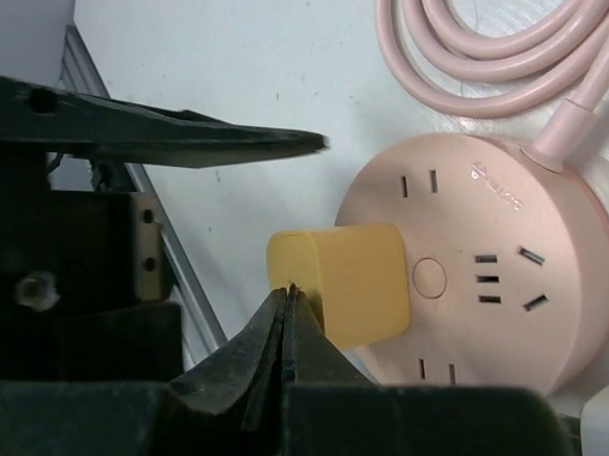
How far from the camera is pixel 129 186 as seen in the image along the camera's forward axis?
1.464 feet

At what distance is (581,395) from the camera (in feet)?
0.498

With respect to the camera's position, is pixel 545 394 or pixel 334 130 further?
pixel 334 130

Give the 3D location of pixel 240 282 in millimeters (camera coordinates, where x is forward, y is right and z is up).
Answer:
(318, -43, -37)

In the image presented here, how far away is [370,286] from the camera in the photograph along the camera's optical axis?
0.516 feet

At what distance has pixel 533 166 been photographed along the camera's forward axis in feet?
0.453

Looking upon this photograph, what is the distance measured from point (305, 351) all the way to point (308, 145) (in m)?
0.068

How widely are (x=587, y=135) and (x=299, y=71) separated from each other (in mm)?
149

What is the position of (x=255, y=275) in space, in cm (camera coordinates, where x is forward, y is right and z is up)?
(30.2, -3.2, -3.0)

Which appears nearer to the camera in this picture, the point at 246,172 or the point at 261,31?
the point at 261,31

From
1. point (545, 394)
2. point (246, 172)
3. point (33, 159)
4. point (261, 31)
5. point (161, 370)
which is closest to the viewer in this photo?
point (545, 394)

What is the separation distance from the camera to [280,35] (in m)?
0.263

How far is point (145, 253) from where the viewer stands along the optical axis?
19.3 centimetres

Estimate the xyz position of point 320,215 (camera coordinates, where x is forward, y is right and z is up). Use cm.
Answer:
(24.8, 0.8, 0.6)

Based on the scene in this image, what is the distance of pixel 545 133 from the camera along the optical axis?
140mm

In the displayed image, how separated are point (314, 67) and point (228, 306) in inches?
6.85

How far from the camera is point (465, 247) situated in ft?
0.494

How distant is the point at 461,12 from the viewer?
176mm

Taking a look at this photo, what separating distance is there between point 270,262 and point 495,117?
96 mm

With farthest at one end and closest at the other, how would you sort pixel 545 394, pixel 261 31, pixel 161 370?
pixel 261 31, pixel 161 370, pixel 545 394

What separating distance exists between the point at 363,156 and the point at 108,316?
0.129 meters

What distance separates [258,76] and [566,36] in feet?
0.576

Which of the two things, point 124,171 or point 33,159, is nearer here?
point 33,159
